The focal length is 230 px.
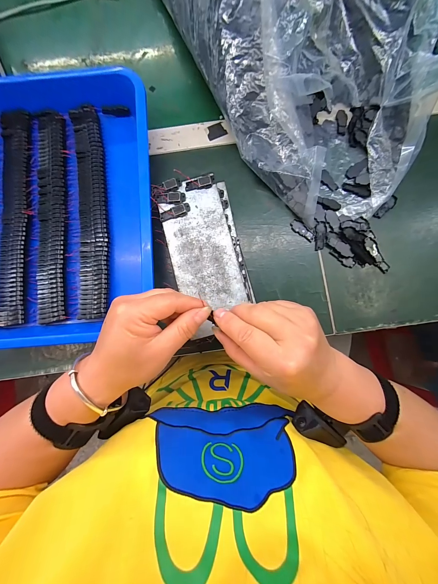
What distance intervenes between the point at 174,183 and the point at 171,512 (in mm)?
328

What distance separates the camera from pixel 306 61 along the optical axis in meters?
0.274

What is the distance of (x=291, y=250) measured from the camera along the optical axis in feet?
1.077

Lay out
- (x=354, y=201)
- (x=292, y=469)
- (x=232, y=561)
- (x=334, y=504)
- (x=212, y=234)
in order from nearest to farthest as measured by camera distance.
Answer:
(x=232, y=561) → (x=334, y=504) → (x=292, y=469) → (x=212, y=234) → (x=354, y=201)

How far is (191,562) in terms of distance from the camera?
0.510ft

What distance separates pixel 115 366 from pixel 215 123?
36.2cm

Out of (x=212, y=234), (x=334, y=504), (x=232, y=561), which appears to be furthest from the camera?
(x=212, y=234)

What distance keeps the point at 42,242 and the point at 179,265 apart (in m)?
0.201

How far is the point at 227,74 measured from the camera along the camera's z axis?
298 millimetres

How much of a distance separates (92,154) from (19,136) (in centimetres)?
11.3

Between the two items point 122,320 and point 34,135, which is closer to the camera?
point 122,320

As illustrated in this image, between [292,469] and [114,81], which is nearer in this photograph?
[292,469]

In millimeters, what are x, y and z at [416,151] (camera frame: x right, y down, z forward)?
(258, -184, 307)

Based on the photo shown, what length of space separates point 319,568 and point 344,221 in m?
0.346

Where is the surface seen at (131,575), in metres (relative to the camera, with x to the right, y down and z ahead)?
(-0.054, 0.174, 0.144)

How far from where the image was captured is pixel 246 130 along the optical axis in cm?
32.1

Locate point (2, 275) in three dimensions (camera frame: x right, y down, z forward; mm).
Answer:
(-294, -23, 317)

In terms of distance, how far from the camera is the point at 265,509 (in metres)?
0.185

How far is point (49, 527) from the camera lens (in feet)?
0.541

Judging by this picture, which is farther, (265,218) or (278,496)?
(265,218)

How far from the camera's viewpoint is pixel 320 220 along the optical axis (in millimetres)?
331

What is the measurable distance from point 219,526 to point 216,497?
16mm

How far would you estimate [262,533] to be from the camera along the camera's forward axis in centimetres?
17.2
